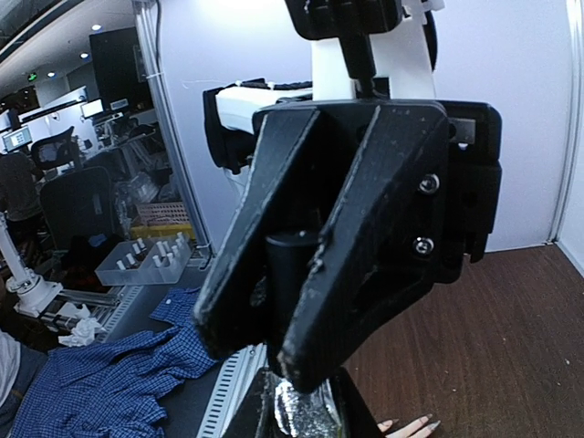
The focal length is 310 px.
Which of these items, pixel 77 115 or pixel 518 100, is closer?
pixel 518 100

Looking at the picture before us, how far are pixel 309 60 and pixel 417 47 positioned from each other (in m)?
0.564

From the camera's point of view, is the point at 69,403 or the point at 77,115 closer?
the point at 69,403

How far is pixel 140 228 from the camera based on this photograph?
96.6 centimetres

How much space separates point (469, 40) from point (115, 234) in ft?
4.735

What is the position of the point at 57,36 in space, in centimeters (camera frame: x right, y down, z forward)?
(-347.0, -260.9, 302.1)

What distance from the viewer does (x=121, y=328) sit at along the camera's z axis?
648 mm

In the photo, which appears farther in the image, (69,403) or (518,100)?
(518,100)

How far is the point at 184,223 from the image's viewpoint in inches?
36.36

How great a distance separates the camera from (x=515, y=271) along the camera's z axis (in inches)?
23.75

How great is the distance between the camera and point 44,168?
3.696 feet

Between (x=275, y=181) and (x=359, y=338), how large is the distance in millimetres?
43

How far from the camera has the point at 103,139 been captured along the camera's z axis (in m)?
3.518

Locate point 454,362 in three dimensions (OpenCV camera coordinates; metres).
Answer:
(0.278, 0.256, 0.453)

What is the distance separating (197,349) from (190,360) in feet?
0.085

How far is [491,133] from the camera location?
0.091 m

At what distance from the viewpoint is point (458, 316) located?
541 mm

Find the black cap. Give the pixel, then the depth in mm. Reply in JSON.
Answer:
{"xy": [286, 274], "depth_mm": 60}

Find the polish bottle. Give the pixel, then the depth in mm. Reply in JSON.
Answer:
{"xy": [306, 411], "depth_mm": 65}
